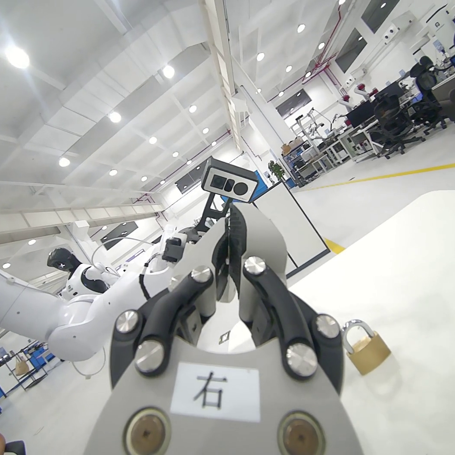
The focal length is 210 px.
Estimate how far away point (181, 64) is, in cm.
358.0
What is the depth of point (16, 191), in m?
3.612
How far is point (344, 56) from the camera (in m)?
5.802
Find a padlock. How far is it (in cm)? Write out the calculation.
Location: (369, 353)
Endpoints: (346, 322), (378, 365)
Apparent size = sqrt((378 - 346)^2 + (365 - 322)^2) = 54 px
Real size ≈ 6.2 cm
Distance = focal length * real size / apparent size = 210 * 6.2 / 54 = 24.1 cm
